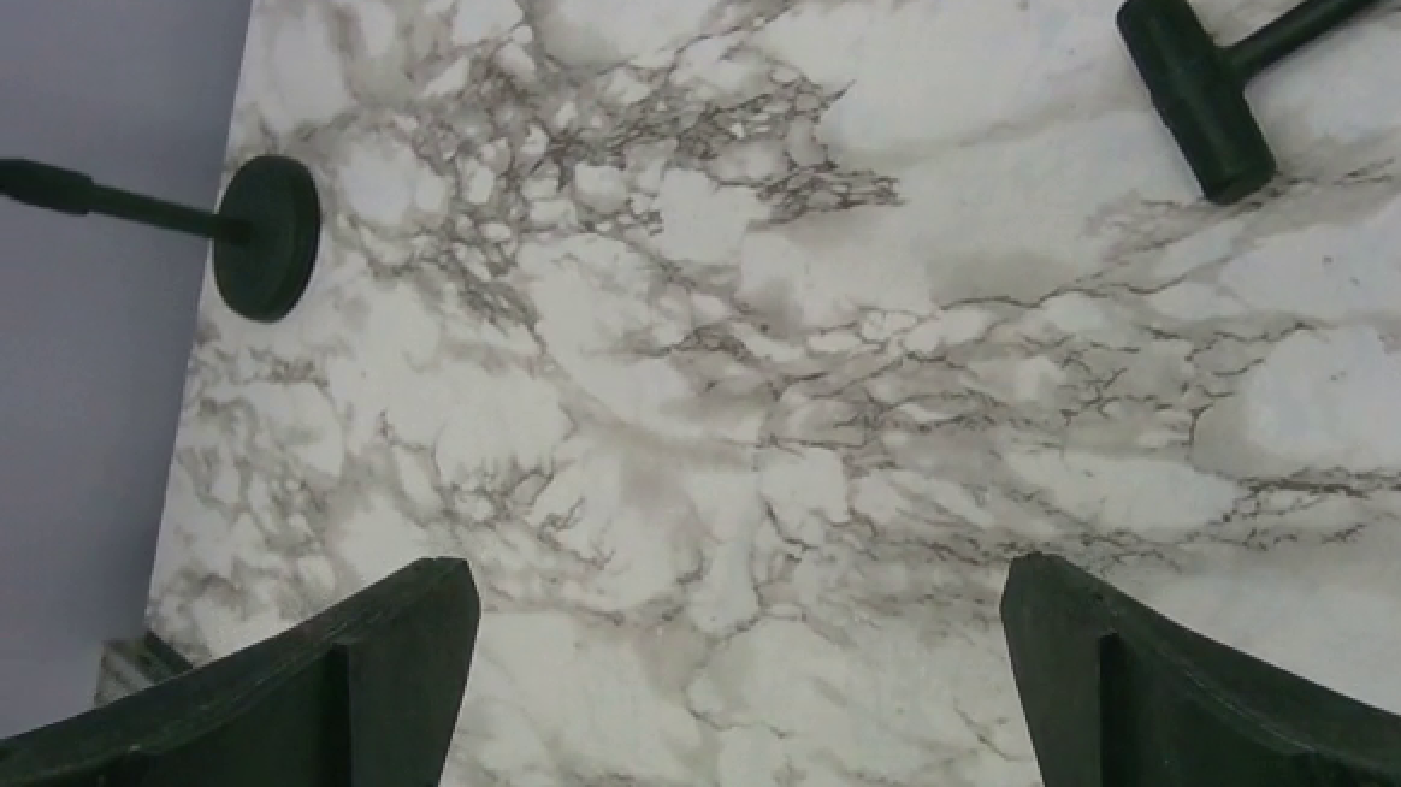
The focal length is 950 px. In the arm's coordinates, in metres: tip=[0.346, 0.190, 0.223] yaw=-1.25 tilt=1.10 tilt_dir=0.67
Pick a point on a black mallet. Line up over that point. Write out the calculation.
Black mallet: pixel (1195, 78)
Spot straight below the gripper: (1098, 564)
Gap right in the picture ≈ 0.045 m
Gap up in the picture ≈ 0.148 m
Picture right, in the arm's axes = (cos(yaw), sin(yaw)) = (cos(-1.25), sin(-1.25)) = (0.315, -0.949)
Picture up, in the arm's axes = (-sin(yaw), cos(yaw)) = (0.949, 0.315)
Move = gap right · picture right + gap up · picture up = 0.045 · (0.315, -0.949) + 0.148 · (0.949, 0.315) = (0.155, 0.004) m
Goal = tip + move = (0.346, 0.190) + (0.155, 0.004) = (0.501, 0.194) m
Distance to move = √(0.155² + 0.004²) = 0.155 m
Lined up to begin with (within 0.02 m)? 0.155 ≥ 0.02, so no
